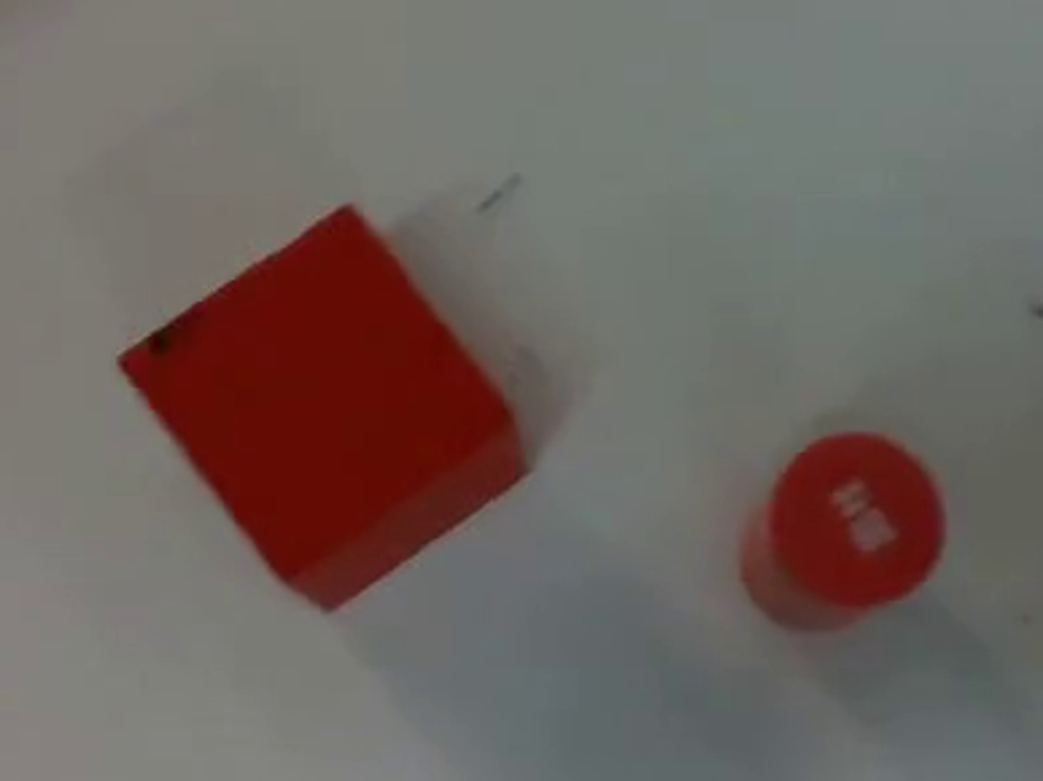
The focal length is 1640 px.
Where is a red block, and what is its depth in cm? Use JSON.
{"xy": [316, 386], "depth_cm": 27.1}
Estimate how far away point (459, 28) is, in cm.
33.7
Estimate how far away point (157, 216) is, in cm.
32.5
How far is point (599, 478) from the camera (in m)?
0.322
